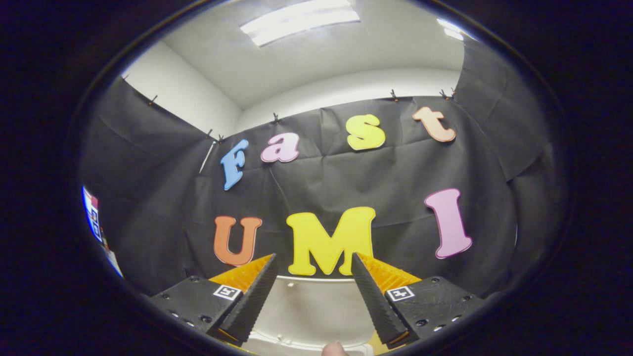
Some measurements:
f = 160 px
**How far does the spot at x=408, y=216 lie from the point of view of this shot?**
approximately 0.462 m

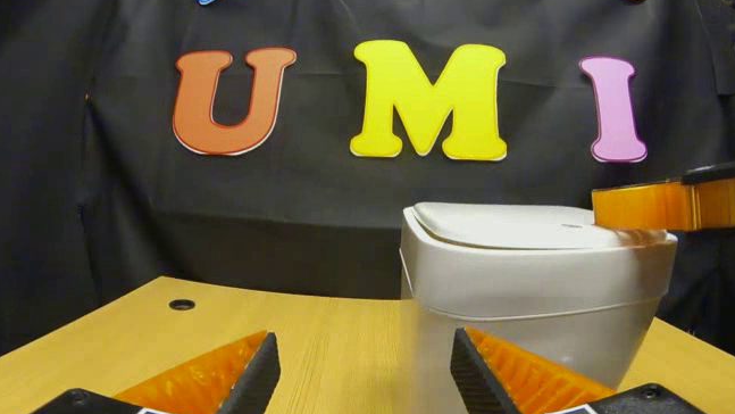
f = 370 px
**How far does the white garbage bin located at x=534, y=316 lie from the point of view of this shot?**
approximately 0.182 m

